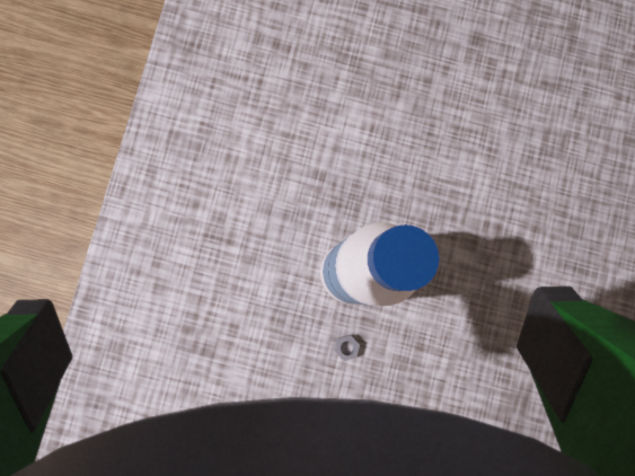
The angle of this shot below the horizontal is 80 deg.
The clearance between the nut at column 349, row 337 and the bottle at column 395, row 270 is 2 cm.
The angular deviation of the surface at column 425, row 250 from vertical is 90 deg.
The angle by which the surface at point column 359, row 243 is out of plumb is 19 deg.
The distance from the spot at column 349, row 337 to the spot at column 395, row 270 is 14 cm.
